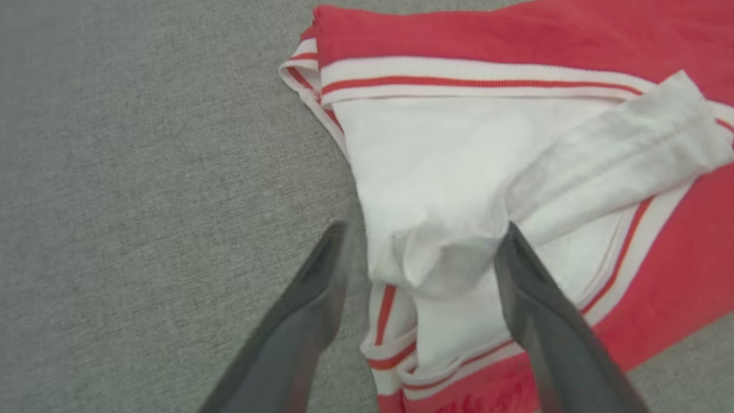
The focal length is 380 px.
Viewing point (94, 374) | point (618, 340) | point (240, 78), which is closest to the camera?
point (618, 340)

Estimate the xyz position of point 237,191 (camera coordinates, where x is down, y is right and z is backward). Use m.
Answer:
(-0.006, -0.053, -0.163)

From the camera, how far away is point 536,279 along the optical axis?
3.13 inches

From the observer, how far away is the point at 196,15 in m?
0.204

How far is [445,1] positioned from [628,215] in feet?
0.454

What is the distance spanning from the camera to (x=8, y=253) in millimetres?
165

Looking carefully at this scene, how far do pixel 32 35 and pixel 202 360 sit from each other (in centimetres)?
20.3

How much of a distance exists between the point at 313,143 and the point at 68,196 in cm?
10.6

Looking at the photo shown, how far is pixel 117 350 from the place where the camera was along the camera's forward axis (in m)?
0.147

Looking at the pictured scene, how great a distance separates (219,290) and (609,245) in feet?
0.476

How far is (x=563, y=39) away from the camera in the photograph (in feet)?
0.496

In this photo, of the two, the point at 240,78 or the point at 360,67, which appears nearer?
the point at 360,67

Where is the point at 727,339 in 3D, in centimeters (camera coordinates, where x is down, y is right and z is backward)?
(5.2, 14.1, -12.9)

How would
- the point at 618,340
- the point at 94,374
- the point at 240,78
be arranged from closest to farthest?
the point at 618,340 → the point at 94,374 → the point at 240,78

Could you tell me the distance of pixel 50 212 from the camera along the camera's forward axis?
16.9 centimetres

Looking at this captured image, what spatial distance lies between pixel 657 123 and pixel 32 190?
0.250 m

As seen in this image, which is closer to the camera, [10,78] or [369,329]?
[369,329]

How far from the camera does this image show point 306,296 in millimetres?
79

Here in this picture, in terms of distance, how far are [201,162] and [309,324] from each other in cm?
11.9

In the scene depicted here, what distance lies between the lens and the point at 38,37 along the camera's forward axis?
0.696 feet

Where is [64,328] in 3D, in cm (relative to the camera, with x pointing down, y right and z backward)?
(4.6, -11.4, -15.2)

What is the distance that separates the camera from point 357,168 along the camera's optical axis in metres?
0.135

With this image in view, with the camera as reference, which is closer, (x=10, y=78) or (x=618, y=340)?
(x=618, y=340)
